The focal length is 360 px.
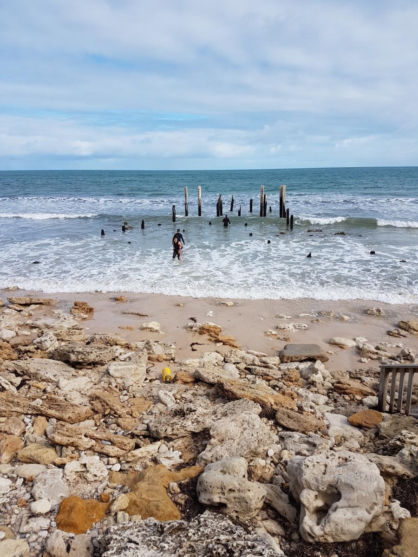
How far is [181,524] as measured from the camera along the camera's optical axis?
3082 millimetres

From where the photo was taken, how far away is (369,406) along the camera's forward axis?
5.83 metres

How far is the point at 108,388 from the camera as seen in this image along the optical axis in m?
6.08

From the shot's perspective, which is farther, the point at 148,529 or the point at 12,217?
the point at 12,217

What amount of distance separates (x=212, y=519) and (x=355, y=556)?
122cm

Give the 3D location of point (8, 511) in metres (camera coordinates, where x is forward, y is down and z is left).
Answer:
(3.51, 2.28, 1.96)

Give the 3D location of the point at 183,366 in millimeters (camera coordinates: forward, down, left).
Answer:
(7191, 1775, 517)

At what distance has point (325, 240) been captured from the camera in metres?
20.9

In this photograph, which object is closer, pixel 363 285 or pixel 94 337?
pixel 94 337

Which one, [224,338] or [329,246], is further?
[329,246]

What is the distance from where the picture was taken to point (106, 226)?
85.7 feet

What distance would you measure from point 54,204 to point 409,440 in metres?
40.8

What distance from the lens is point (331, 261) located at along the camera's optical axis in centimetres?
1577

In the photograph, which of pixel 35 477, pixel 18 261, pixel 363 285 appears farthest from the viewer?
pixel 18 261

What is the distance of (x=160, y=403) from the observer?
571 cm

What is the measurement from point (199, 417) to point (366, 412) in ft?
8.29

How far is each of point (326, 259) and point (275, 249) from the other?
9.67 feet

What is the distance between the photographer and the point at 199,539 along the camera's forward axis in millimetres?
2920

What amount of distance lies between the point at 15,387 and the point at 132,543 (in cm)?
389

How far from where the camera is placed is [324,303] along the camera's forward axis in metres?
11.1

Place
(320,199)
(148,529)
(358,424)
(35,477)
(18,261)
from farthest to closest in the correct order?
(320,199), (18,261), (358,424), (35,477), (148,529)

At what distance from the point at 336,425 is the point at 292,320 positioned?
15.9 feet

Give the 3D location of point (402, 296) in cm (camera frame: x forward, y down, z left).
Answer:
(1136, 58, -613)
